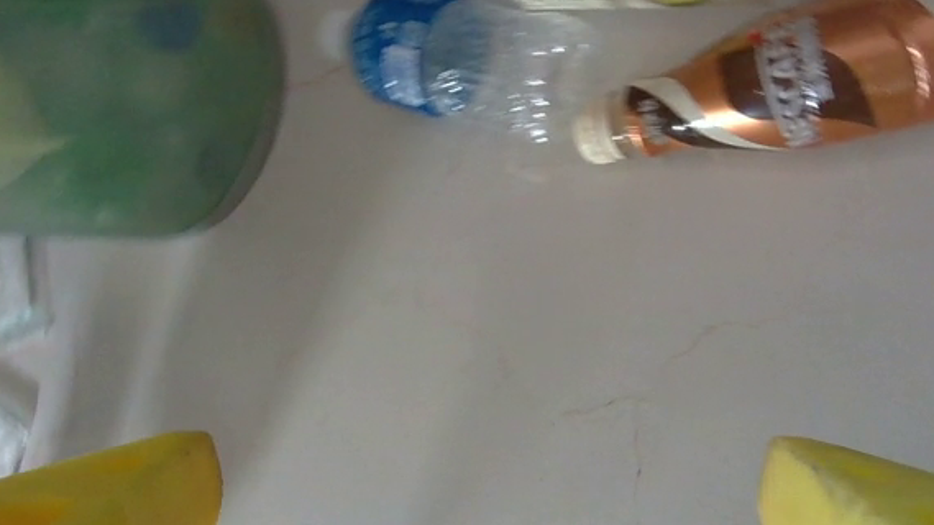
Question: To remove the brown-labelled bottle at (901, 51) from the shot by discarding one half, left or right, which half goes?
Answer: Right.

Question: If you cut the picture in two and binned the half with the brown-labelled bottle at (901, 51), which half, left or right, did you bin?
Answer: Right.

